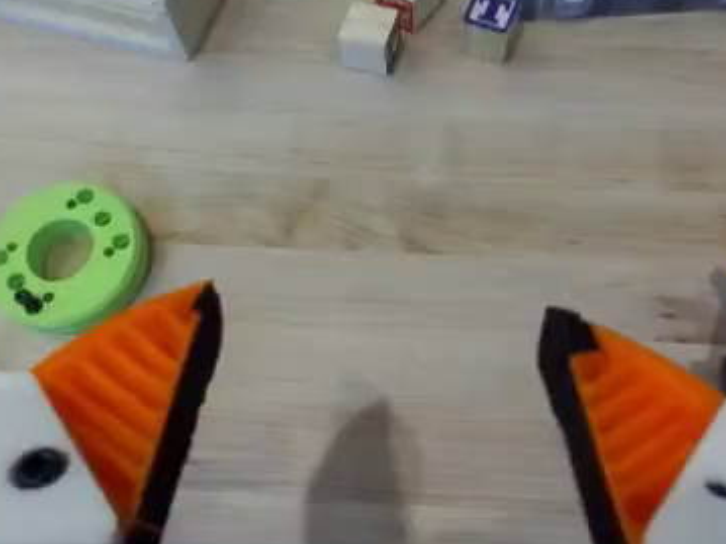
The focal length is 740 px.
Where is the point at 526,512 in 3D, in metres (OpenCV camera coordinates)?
(0.081, 0.119, 0.364)

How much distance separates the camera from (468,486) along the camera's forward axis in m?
0.371

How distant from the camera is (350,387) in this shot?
39.3cm

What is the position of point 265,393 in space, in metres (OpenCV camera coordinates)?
(-0.052, 0.065, 0.395)

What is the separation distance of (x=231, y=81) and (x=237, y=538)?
0.275 m

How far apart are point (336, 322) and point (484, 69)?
0.188 metres

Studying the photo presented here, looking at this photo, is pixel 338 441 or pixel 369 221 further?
pixel 369 221

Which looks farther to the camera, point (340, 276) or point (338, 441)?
point (340, 276)

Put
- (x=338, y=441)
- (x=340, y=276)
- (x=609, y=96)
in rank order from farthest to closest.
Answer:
(x=609, y=96)
(x=340, y=276)
(x=338, y=441)

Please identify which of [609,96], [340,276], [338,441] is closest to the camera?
[338,441]

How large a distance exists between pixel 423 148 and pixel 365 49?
0.227 ft

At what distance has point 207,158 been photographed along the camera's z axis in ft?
1.482

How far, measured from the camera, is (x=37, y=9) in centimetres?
49.3

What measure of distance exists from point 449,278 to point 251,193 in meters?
0.128

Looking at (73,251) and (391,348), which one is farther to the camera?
(73,251)

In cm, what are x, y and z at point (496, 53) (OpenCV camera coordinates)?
(8.2, -13.4, 45.4)

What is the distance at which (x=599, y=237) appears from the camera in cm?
41.6

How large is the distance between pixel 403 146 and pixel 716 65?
200 millimetres

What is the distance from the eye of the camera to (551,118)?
17.58 inches

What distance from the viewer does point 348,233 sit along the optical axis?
427 millimetres

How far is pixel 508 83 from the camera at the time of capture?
1.502ft

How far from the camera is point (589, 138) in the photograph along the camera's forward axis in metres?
0.440

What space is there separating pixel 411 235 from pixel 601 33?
0.185m
